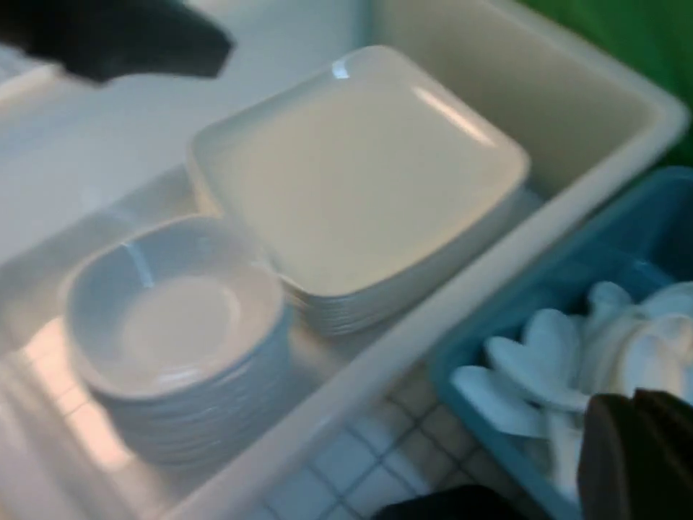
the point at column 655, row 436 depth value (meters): 0.088
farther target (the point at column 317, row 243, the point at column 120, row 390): point at column 317, row 243
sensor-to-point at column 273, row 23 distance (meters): 0.649
